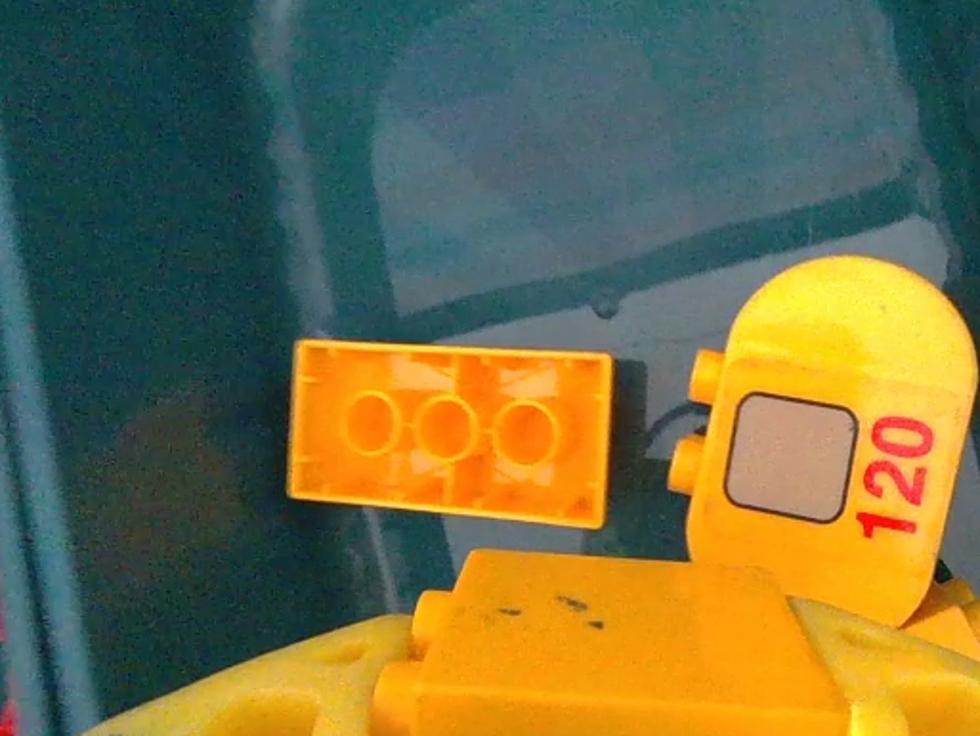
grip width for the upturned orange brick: 3 cm
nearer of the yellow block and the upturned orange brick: the yellow block
